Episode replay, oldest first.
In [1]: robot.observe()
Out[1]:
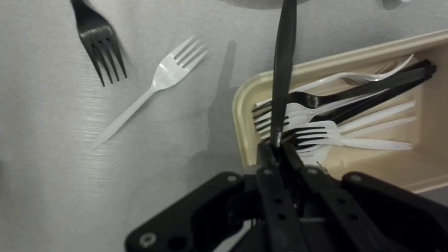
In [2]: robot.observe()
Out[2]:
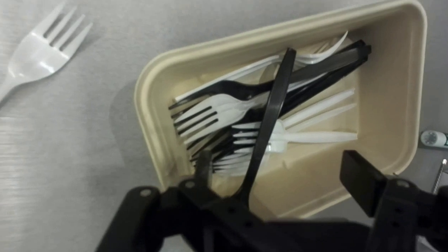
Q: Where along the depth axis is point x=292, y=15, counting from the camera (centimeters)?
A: 21.0 centimetres
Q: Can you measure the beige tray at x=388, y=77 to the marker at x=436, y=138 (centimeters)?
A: 13.3 centimetres
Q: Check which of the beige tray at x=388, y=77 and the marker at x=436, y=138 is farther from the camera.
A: the marker
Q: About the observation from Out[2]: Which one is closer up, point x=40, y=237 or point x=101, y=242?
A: point x=101, y=242
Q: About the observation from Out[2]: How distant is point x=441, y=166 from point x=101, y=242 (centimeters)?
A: 41.2 centimetres
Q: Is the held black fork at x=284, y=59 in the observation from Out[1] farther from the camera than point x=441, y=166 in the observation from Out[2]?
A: no
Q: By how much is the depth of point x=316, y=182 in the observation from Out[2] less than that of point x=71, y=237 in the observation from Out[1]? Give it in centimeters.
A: 5.3 centimetres
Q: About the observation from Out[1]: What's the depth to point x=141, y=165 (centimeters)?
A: 26.5 centimetres
